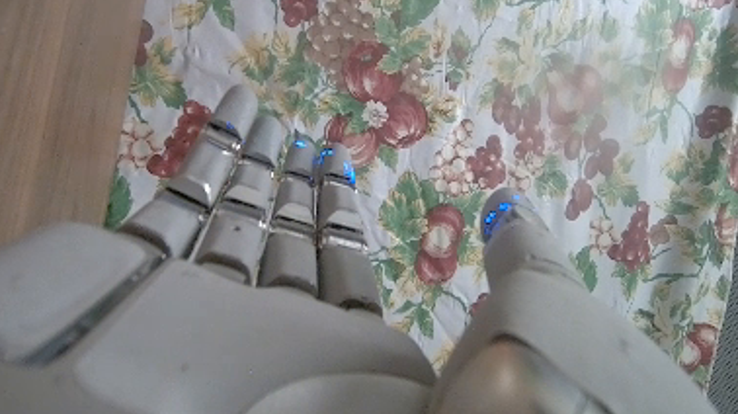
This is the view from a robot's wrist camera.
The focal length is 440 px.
**Of the surface at 723,332 and the surface at 573,102, which sits deeper in the scene?**
surface at 723,332

**Is it more than 33 cm from the camera to the surface at 434,166? (Y/N)**
Y

**does the surface at 727,75 sit further than 45 cm away from the lens
(Y/N)**
Y

**What's the z-distance of the surface at 451,204 from the camera (centimeters)? Leave out the unit.**
55.5

**What distance is the surface at 535,36 from the camera at (centimeters)? Leave out the unit.**
55.6

